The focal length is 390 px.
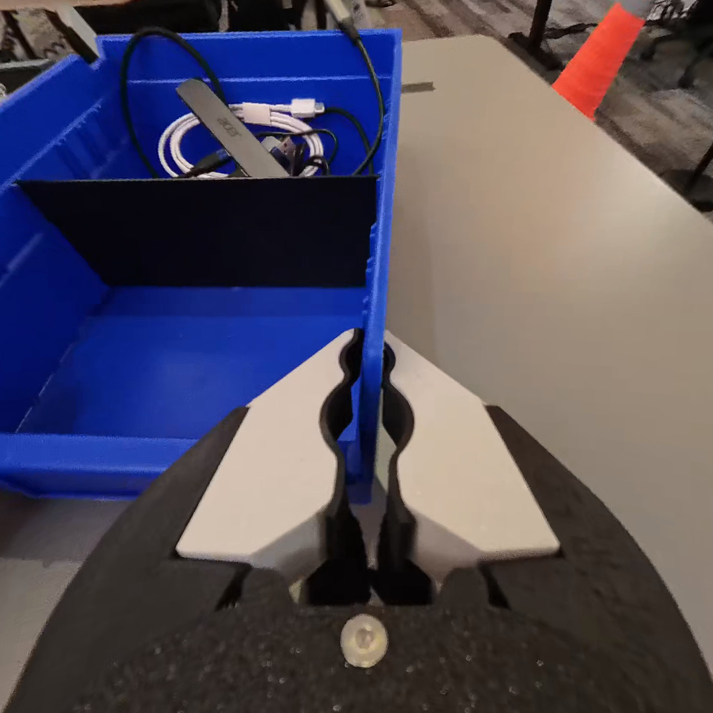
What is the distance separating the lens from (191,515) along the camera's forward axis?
70 mm

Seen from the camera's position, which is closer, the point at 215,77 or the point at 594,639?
the point at 594,639

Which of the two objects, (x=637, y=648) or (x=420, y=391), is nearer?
(x=637, y=648)

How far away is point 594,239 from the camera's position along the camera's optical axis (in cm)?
29.4

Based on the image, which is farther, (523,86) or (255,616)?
(523,86)

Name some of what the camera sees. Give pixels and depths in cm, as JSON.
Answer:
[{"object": "black divider", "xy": [208, 233], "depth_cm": 23.4}]

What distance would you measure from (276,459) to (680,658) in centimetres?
7.0

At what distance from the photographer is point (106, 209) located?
0.227 m

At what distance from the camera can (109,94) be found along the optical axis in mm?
290

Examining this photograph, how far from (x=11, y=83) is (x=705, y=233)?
746 millimetres

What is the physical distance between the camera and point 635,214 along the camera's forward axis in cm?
31.0

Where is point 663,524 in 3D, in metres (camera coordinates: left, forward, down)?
(-0.140, 0.168, 0.076)

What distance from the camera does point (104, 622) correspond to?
55mm

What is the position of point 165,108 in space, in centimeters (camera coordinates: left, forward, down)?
(14.3, 31.0, -18.8)

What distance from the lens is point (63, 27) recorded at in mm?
376

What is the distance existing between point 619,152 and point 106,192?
426 mm

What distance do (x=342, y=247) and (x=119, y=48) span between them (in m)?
0.222

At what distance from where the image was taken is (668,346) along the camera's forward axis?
9.02 inches
